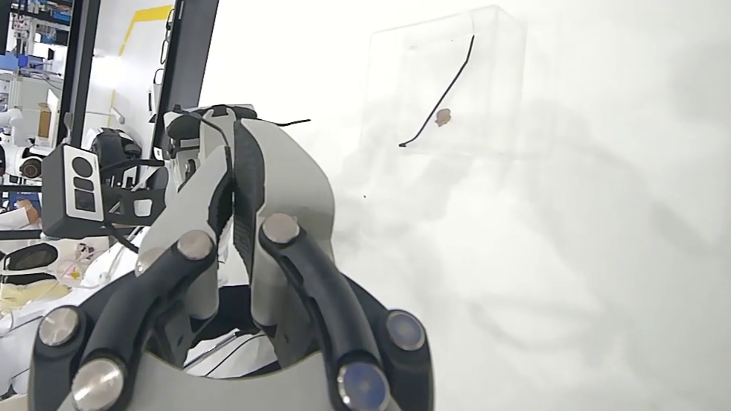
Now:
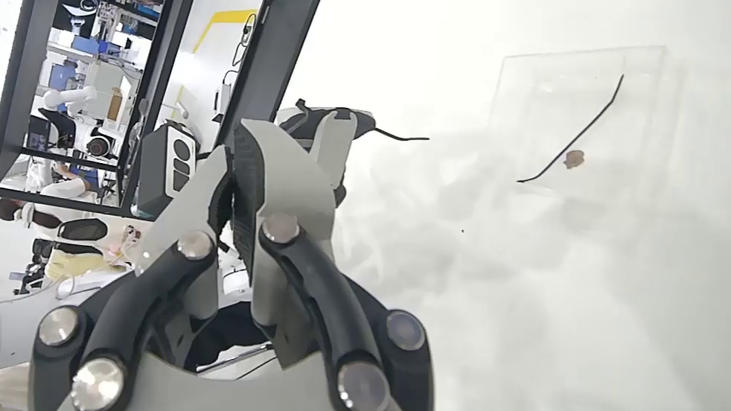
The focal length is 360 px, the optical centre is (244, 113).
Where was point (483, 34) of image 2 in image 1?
[361, 11]
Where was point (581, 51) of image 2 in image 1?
[440, 18]
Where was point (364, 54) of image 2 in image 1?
[266, 42]
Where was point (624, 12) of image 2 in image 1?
out of view
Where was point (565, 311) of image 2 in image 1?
[453, 255]
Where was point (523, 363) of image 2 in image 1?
[427, 308]
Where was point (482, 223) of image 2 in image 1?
[379, 187]
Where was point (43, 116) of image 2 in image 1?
out of view
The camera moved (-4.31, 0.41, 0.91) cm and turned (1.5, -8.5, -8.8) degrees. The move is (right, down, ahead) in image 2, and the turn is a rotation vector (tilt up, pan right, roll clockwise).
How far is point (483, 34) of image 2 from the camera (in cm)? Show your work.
Match in image 1: (361, 11)
Lens distortion: too large to triangulate
Depth: about 32.7 cm
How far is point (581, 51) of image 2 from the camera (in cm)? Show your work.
Match in image 1: (440, 18)
Lens distortion: too large to triangulate
Depth: about 25.2 cm
